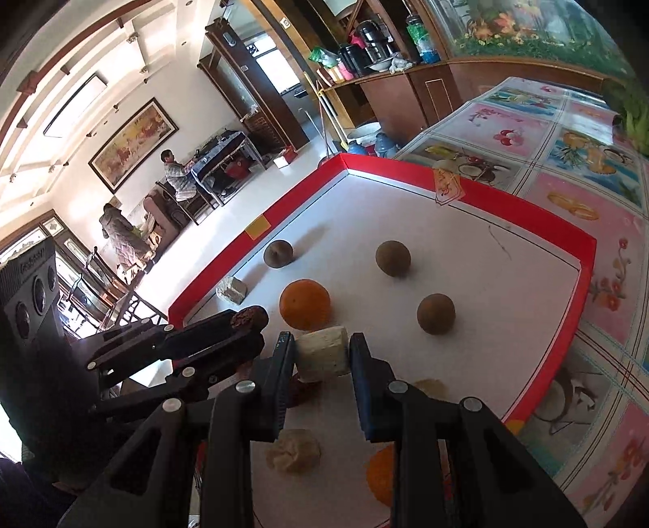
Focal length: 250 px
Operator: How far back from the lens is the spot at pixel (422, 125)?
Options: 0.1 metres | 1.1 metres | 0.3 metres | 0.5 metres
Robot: 1.1 metres
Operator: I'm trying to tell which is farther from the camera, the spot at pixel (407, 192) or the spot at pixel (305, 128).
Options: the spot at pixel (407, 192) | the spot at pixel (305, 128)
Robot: the spot at pixel (305, 128)
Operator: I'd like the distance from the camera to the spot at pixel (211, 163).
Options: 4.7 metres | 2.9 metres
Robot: 2.9 metres
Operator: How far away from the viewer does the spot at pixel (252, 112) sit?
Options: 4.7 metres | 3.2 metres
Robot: 3.2 metres
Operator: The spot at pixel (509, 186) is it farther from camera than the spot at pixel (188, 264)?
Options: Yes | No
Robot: No
